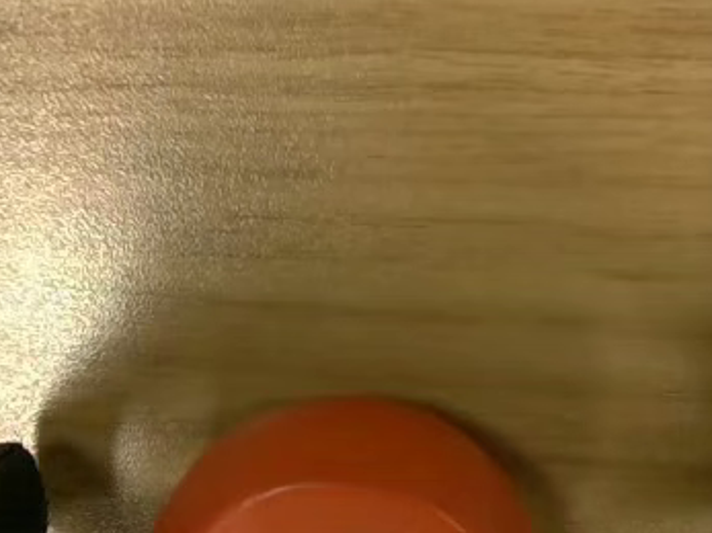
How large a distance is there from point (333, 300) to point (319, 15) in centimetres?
3.3

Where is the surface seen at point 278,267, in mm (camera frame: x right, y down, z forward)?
(-9, 0, 96)

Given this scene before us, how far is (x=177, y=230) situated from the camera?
96 millimetres

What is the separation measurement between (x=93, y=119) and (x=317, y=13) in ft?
0.095

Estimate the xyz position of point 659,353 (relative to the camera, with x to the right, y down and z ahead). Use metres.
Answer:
(0.037, 0.011, 0.095)

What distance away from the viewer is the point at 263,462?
0.271 ft

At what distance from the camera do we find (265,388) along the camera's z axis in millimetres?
100

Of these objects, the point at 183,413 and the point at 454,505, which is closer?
the point at 454,505

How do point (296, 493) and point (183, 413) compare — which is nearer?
point (296, 493)

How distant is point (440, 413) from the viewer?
98mm

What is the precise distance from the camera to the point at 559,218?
0.092 meters

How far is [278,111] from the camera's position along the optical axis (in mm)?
93

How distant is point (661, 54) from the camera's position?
0.088 metres

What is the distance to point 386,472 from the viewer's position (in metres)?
0.080

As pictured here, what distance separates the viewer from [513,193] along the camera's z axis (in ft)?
0.302

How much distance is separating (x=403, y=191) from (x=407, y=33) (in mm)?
18

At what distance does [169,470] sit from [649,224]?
6.6 centimetres

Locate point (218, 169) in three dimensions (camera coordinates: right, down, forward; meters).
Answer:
(-0.016, -0.012, 0.095)

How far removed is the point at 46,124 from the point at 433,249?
0.157 feet

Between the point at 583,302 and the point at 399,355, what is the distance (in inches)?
0.91
